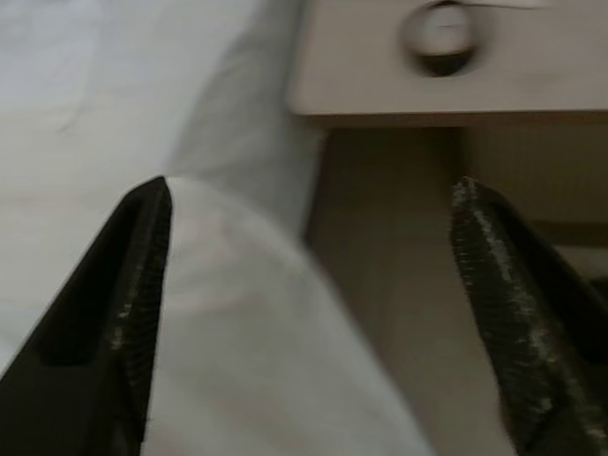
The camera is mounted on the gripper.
13 in: is the beige bedside table @ (584, 57) farther than that from the camera? Yep.
How far does the spot at (390, 201) lie from the point of view of this shot in inches? Use a full sentence. The camera sees the spot at (390, 201) at a depth of 38.5 in.
closest to cam between the spot at (249, 350) and the spot at (467, 7)? Use a full sentence. Of the spot at (467, 7) and the spot at (249, 350), the one nearer the lens is the spot at (249, 350).
Please identify which of the spot at (573, 160) and the spot at (377, 103) is nearest the camera. Use a full sentence. The nearer to the camera, of the spot at (573, 160) and the spot at (377, 103), is the spot at (377, 103).
how far away is the spot at (294, 154) from the camera in this shot
Report lengths in inches. Tell me briefly. The depth of the spot at (294, 154) is 19.9 in.
Camera distance of the spot at (259, 19) in inches? Tell me briefly. The spot at (259, 19) sits 18.2 in from the camera.
The spot at (390, 201) is how far from the beige bedside table @ (584, 57) in inches? Use a full sentence. Between the beige bedside table @ (584, 57) and the spot at (390, 201), the distance is 20.8 in.
